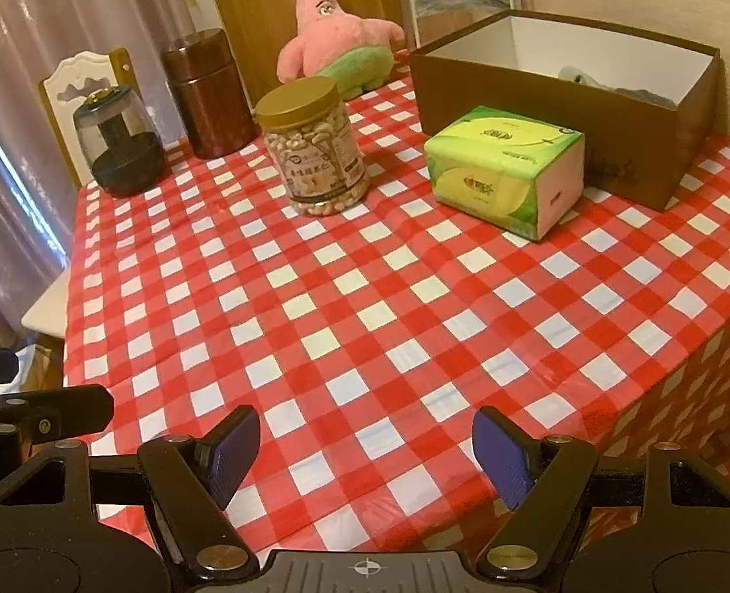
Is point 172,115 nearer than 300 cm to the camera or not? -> Yes.
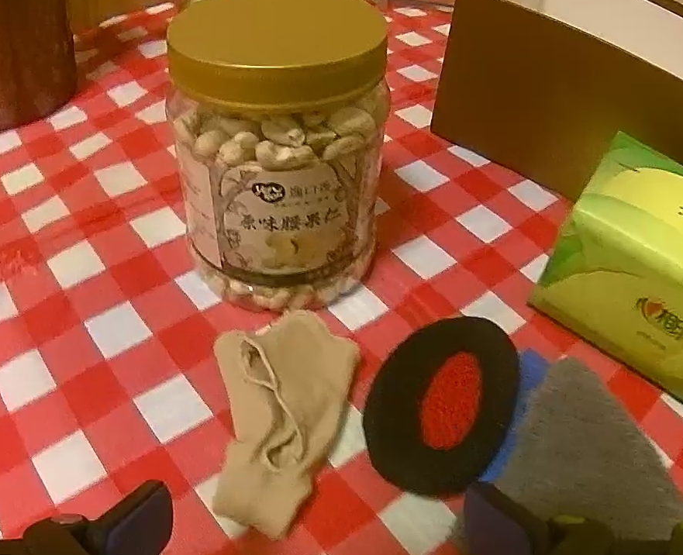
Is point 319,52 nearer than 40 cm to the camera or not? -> Yes.
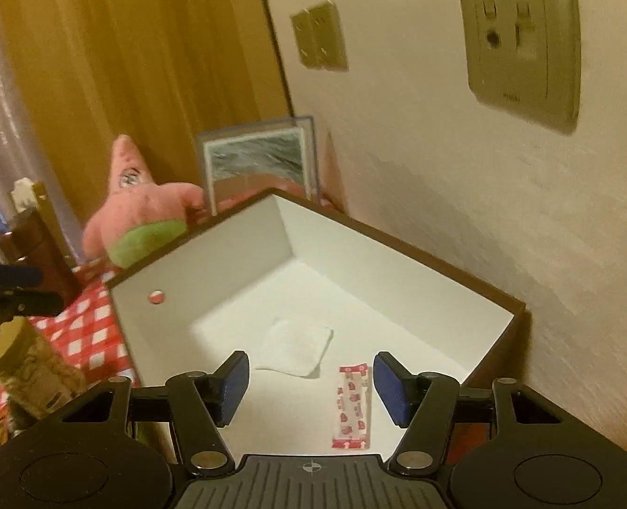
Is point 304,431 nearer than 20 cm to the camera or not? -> No.
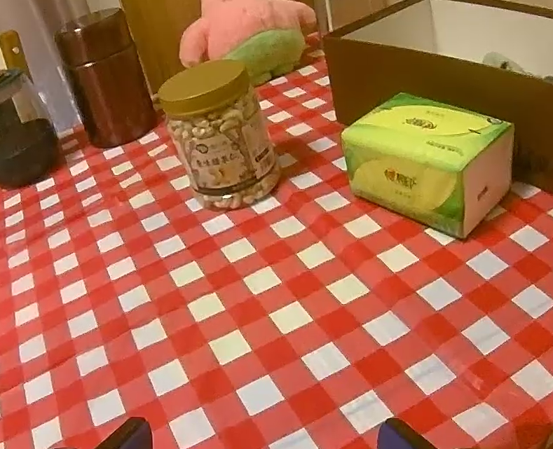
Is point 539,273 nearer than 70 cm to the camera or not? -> Yes.
